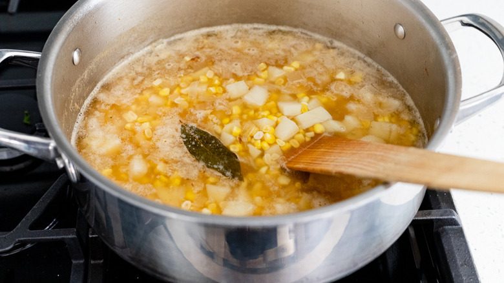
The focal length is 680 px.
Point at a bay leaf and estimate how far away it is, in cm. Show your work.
Position in the image: (210, 151)
Edge pixels: (180, 127), (242, 177)
Apparent span = √((242 − 180)² + (177 − 127)²) = 80 px
Real span ≈ 5.5 cm
Depth = focal length × real span / apparent span = 680 × 5.5 / 80 = 46.8 cm
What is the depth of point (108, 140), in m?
0.48
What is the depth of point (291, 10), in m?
0.56
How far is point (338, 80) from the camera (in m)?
0.53
